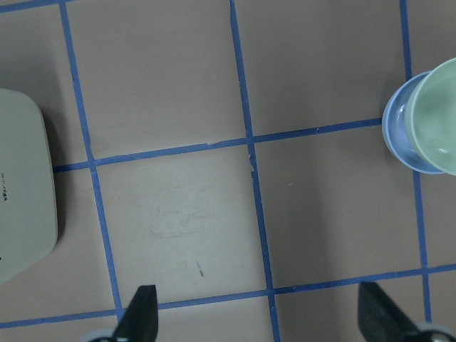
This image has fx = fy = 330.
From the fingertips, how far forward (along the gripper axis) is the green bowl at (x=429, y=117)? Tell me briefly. Roughly 271 mm.
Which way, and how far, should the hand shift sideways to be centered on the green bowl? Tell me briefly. Maybe 238 mm to the right.
